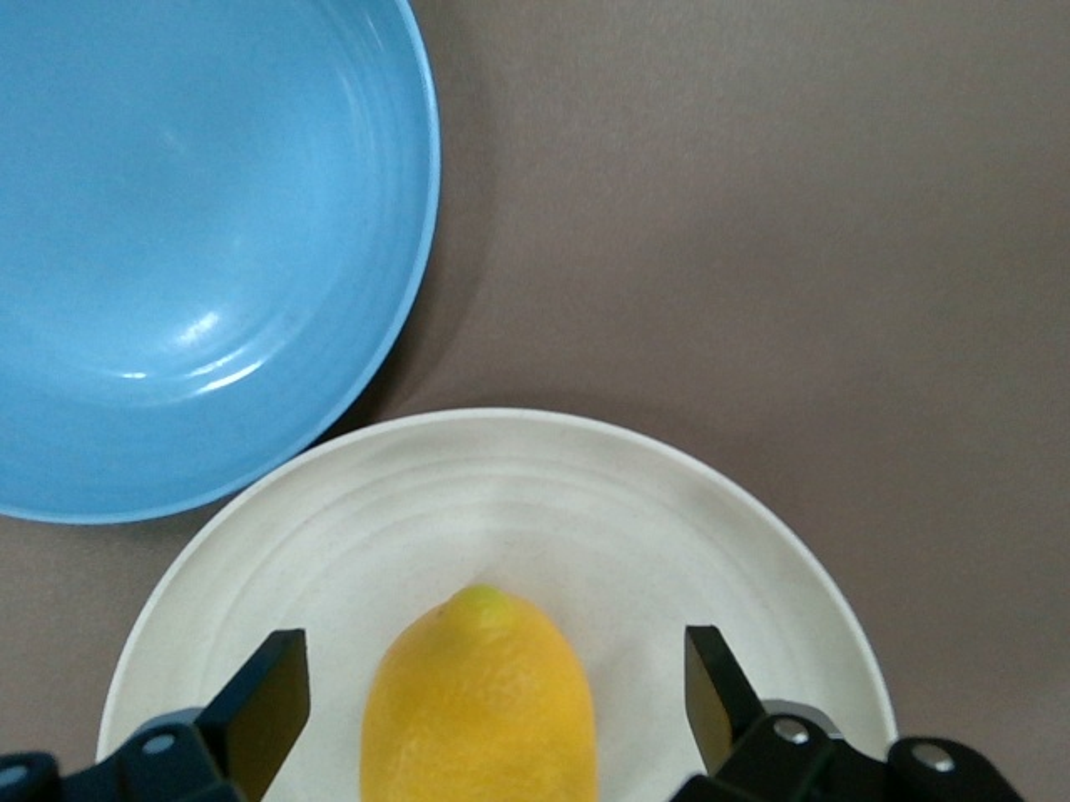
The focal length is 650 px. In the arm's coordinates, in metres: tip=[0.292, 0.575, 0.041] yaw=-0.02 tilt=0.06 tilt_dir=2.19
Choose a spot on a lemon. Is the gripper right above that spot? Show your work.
Lemon: pixel (480, 709)
Spot straight below the gripper: (496, 638)
Offset right in the picture ≈ -0.002 m
Offset up in the picture ≈ -0.008 m
Picture right, in the arm's axes = (cos(yaw), sin(yaw)) = (cos(-0.02), sin(-0.02)) = (1.000, -0.020)
Picture up, in the arm's axes = (-sin(yaw), cos(yaw)) = (0.020, 1.000)
Move = offset right × picture right + offset up × picture up = -0.002 × (1.000, -0.020) + (-0.008) × (0.020, 1.000) = (-0.002, -0.008) m
Goal = tip + move = (0.292, 0.575) + (-0.002, -0.008) = (0.290, 0.567) m
Length of the move = √((-0.002)² + (-0.008)²) = 0.008 m
Lined up (within 0.02 m)? 0.008 < 0.02, so yes
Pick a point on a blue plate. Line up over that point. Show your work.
Blue plate: pixel (221, 166)
Spot straight below the gripper: (496, 638)
Offset right in the picture ≈ -0.083 m
Offset up in the picture ≈ 0.129 m
Picture right, in the arm's axes = (cos(yaw), sin(yaw)) = (cos(-0.02), sin(-0.02)) = (1.000, -0.020)
Picture up, in the arm's axes = (-sin(yaw), cos(yaw)) = (0.020, 1.000)
Move = offset right × picture right + offset up × picture up = -0.083 × (1.000, -0.020) + 0.129 × (0.020, 1.000) = (-0.080, 0.131) m
Goal = tip + move = (0.292, 0.575) + (-0.080, 0.131) = (0.212, 0.706) m
Length of the move = √((-0.080)² + 0.131²) = 0.153 m
Lined up before moving (within 0.02 m)? 0.153 ≥ 0.02, so no
